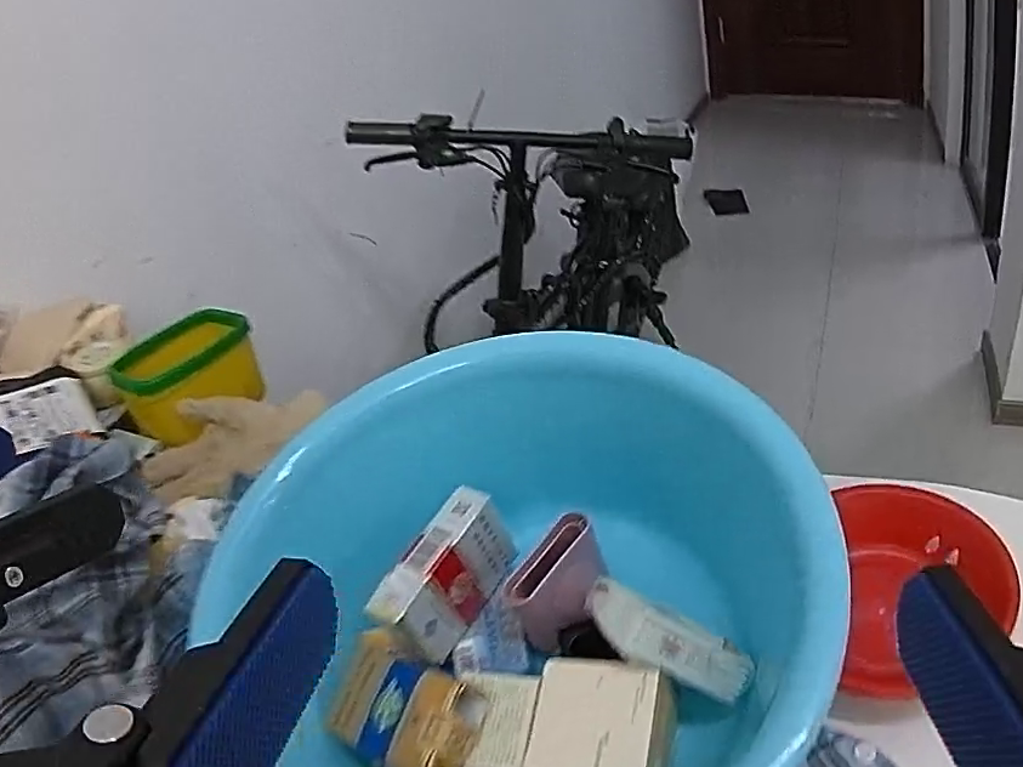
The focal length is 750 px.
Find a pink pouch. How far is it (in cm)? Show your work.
Location: (550, 586)
Endpoints: (522, 626), (596, 541)
Span in pixels = √((596 − 522)² + (626 − 541)²) = 113 px
Real span ≈ 6.0 cm
Depth = focal length × real span / span in pixels = 750 × 6.0 / 113 = 39.8 cm
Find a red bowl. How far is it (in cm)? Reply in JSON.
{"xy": [901, 532], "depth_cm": 44.9}
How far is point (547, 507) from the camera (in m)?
0.446
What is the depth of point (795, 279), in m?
2.282
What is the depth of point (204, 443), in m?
0.588
